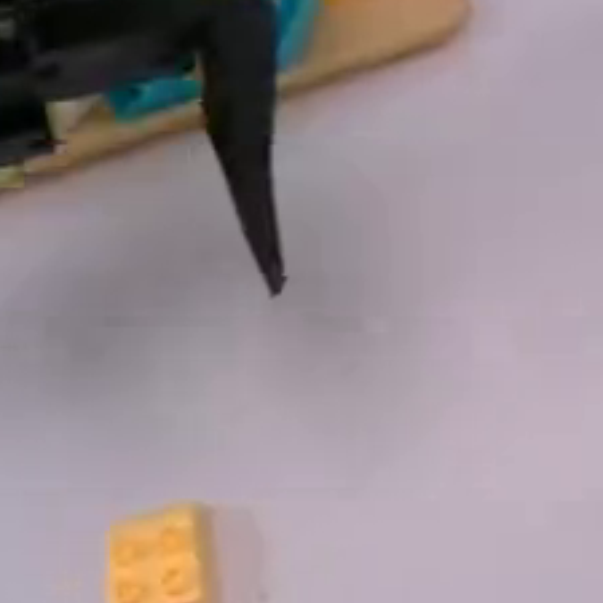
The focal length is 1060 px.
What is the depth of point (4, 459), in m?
0.41
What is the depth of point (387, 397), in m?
0.42
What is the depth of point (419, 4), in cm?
54.6
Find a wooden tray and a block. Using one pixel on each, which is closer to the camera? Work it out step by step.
Wooden tray: at (408, 6), depth ≈ 54.5 cm
Block: at (159, 550), depth ≈ 36.4 cm
Depths: 36.4 < 54.5
Answer: block
